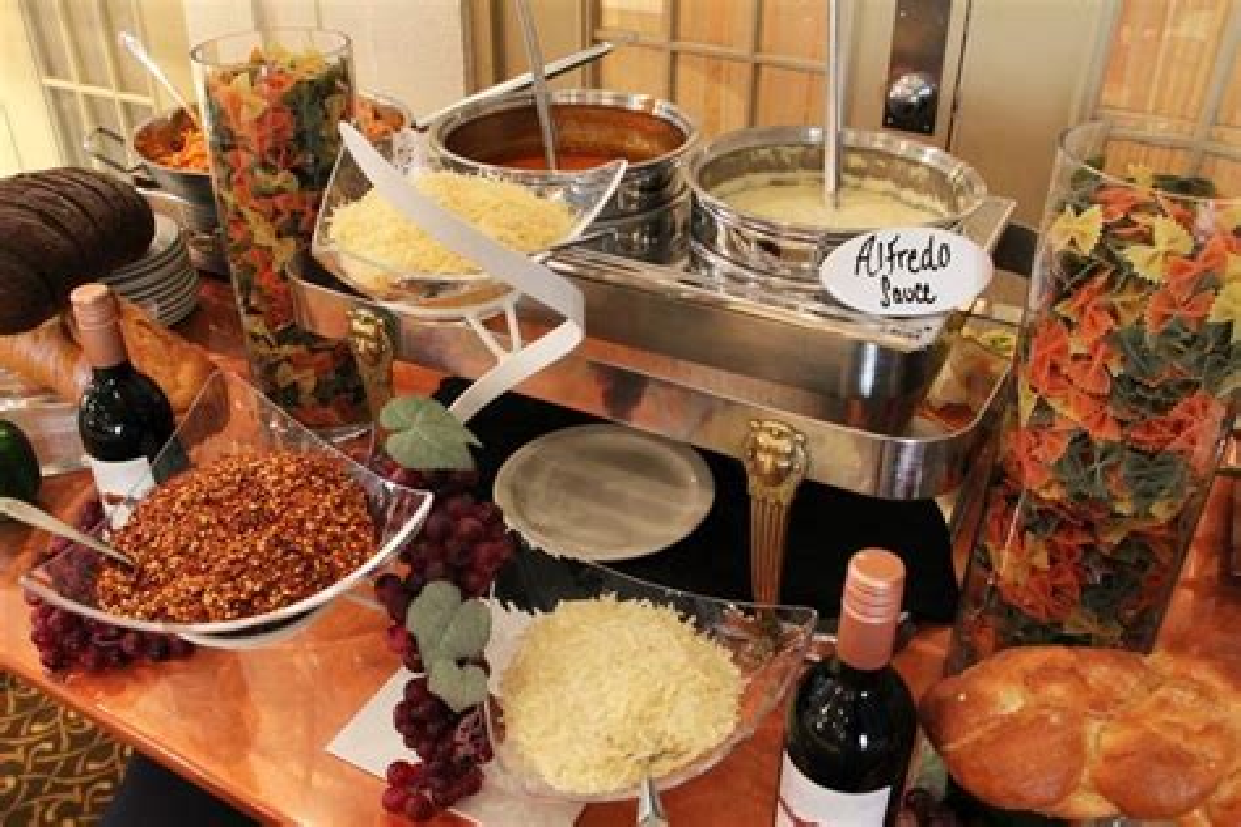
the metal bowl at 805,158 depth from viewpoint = 5ft
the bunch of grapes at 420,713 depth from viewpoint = 4ft
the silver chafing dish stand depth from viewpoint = 4ft
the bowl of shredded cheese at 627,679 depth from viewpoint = 4ft
